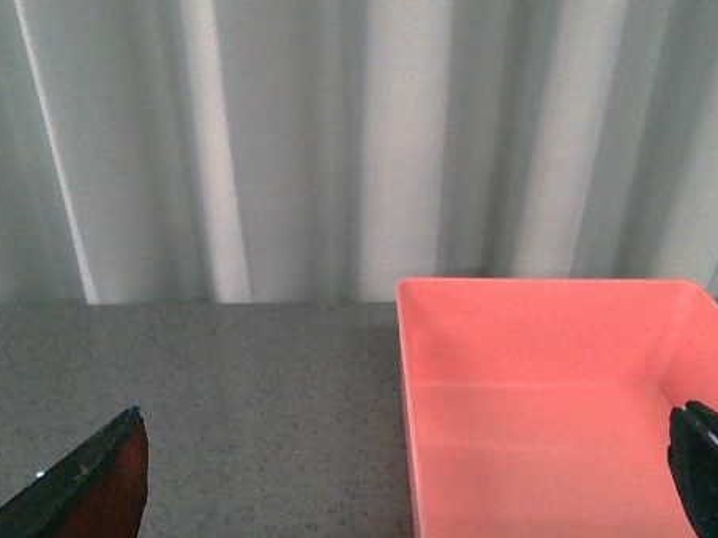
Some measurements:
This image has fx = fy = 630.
direct distance pixel (437, 246)–the bin seen at (579, 447) - 0.252 meters
distance camera to the bin seen at (579, 447) - 0.485 meters
distance from pixel (437, 365) to pixel (660, 130) - 0.325 meters
